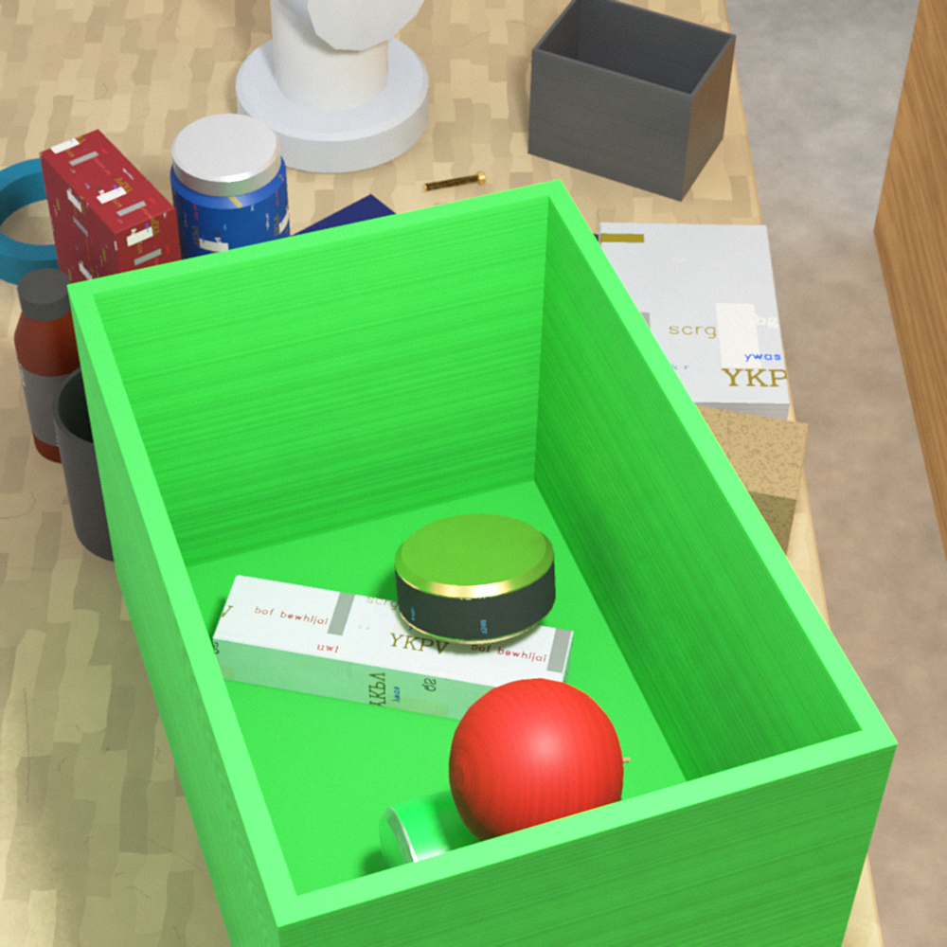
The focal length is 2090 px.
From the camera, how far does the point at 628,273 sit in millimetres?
1273

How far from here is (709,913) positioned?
89.4 cm

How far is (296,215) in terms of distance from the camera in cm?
140.6

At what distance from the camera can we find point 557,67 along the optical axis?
4.567 ft

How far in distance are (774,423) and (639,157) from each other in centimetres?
32.5

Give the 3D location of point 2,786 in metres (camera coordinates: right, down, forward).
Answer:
(-0.246, 0.163, 1.088)

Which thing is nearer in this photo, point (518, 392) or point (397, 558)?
point (397, 558)

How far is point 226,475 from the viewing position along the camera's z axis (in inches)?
45.13

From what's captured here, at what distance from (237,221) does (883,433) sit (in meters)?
1.363

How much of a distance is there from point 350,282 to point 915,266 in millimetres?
1492

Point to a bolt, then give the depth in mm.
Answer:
(456, 182), 1423 mm

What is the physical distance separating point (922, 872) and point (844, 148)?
1128 mm

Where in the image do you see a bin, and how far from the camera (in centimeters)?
[627, 109], 138.9 centimeters

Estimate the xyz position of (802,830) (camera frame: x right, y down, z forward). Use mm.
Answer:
(137, 149, 871)

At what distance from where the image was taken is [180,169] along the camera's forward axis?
1207mm

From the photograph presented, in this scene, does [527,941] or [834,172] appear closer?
[527,941]

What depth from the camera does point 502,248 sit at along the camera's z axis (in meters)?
1.096

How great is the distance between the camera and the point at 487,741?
0.928 m

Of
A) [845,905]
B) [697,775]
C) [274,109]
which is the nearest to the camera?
[845,905]
